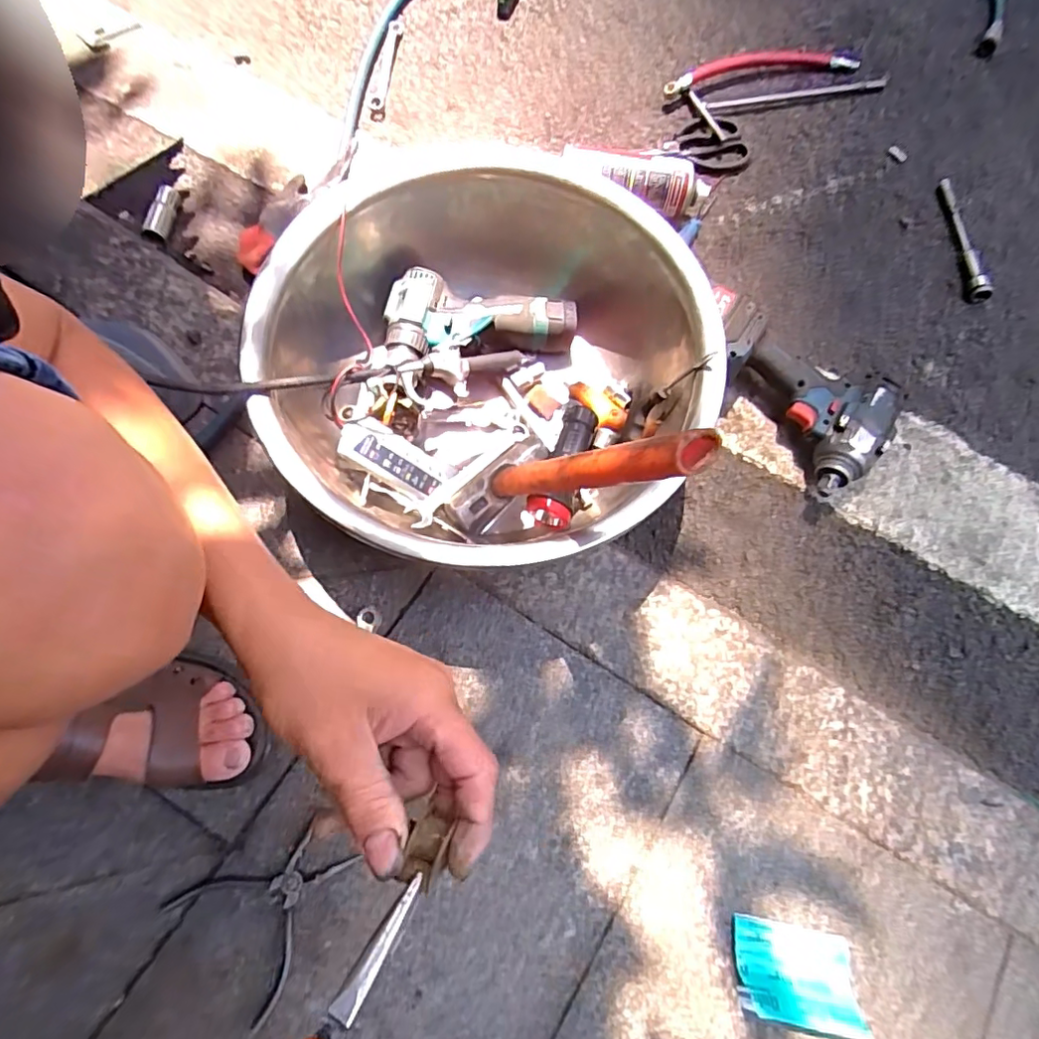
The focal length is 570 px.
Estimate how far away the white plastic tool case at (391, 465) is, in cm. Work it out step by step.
Opposite edges: (340, 432), (439, 486)
Physical size ≈ 11.0 cm
Size in the image = sqrt((439 - 340)^2 + (486 - 432)^2) = 113 px
Distance = focal length * physical size / size in the image = 570 * 11.0 / 113 = 55.5 cm
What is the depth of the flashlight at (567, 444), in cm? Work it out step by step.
Opposite edges: (588, 407), (538, 527)
Physical size ≈ 13.2 cm
Size in the image = sqrt((588 - 538)^2 + (527 - 407)^2) = 130 px
Distance = focal length * physical size / size in the image = 570 * 13.2 / 130 = 57.9 cm
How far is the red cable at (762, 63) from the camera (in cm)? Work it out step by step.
Opposite edges: (663, 87), (858, 58)
Physical size ≈ 29.1 cm
Size in the image = sqrt((858 - 663)^2 + (87 - 58)^2) = 197 px
Distance = focal length * physical size / size in the image = 570 * 29.1 / 197 = 84.2 cm
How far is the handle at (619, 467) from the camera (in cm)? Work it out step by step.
Opposite edges: (489, 485), (719, 448)
Physical size ≈ 17.8 cm
Size in the image = sqrt((719 - 489)^2 + (485 - 448)^2) = 233 px
Distance = focal length * physical size / size in the image = 570 * 17.8 / 233 = 43.5 cm
